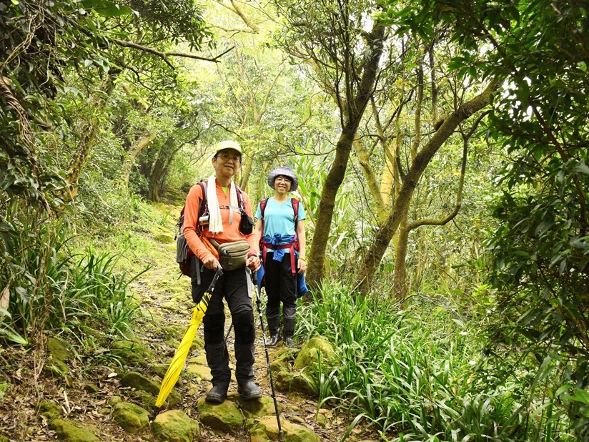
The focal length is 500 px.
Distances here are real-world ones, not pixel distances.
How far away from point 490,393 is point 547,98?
6.32 feet

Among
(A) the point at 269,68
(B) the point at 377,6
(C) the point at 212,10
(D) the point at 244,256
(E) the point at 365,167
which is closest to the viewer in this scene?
(D) the point at 244,256

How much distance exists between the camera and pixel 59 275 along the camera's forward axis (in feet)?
15.0

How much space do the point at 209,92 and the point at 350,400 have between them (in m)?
16.6

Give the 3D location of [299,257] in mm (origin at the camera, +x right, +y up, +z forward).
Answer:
(56, -373, 5164)

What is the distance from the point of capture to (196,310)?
3.69m

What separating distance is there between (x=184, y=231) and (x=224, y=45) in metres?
18.0

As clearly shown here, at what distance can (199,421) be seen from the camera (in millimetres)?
3573

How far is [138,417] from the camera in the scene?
11.0 feet

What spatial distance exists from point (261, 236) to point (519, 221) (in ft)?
10.1

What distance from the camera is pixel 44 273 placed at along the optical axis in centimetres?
257

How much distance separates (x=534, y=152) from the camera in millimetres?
2686

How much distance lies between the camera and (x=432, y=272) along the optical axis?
8.86m

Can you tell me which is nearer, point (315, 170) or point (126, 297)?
point (126, 297)

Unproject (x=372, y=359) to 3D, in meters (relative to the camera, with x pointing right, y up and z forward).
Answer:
(0.66, -1.18, 4.26)

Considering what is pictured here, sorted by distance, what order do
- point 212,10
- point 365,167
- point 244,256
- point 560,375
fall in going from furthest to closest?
point 212,10
point 365,167
point 244,256
point 560,375

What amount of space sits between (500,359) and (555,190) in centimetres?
112

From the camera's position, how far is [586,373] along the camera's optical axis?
89.9 inches

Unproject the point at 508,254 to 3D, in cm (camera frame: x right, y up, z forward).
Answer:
(112, -17, 260)

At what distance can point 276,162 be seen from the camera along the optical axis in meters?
11.5

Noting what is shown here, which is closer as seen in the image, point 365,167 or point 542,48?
point 542,48

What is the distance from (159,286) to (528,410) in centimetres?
598

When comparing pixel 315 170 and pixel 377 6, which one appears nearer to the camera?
pixel 377 6
